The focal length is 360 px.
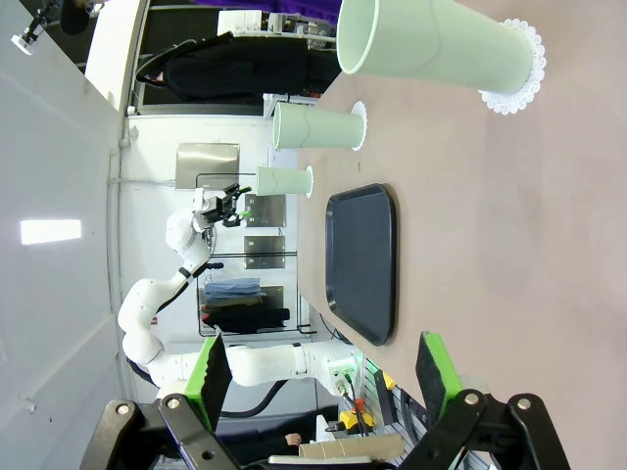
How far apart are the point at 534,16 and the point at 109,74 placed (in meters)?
4.741

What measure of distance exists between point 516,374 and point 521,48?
0.291 meters

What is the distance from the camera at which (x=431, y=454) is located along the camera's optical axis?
7.4 cm

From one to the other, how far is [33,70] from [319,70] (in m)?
2.205

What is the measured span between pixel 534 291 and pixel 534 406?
0.718ft

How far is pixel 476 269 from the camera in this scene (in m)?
0.346

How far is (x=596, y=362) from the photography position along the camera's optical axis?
196 mm

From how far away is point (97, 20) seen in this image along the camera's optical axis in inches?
135.09

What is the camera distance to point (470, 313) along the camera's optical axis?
35.5 cm

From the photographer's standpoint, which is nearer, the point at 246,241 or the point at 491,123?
the point at 491,123

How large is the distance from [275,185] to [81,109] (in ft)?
9.993

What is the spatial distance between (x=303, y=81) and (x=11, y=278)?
250.1cm

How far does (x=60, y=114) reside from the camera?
237.1 centimetres

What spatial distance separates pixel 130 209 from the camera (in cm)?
400.8

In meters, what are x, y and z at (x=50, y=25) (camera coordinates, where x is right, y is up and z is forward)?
(-3.664, 2.982, 3.147)

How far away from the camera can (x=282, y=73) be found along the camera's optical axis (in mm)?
2219

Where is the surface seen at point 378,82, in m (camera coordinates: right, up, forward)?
(0.101, 0.276, 0.559)

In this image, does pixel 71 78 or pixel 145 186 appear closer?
pixel 71 78

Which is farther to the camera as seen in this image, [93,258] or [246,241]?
[246,241]

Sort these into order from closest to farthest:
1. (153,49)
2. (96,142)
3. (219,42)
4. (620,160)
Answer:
(620,160)
(219,42)
(96,142)
(153,49)

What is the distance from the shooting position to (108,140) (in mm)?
3534

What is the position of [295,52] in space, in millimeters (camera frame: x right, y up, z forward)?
(-160, 1297, 2162)

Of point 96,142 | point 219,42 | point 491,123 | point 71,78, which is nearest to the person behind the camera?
point 491,123
